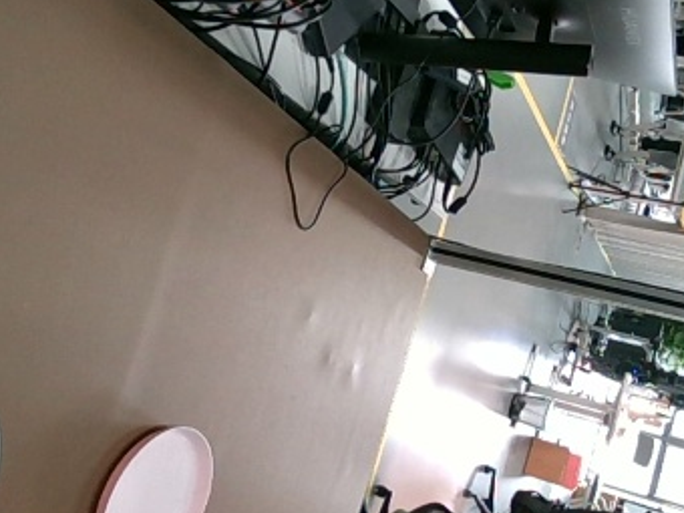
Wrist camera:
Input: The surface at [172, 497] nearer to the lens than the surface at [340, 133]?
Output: yes
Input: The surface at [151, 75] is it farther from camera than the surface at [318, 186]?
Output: no
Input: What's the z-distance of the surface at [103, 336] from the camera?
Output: Seen from the camera, the surface at [103, 336] lies at a depth of 31.4 inches.
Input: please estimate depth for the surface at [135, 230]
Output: The z-distance from the camera to the surface at [135, 230] is 31.8 inches.
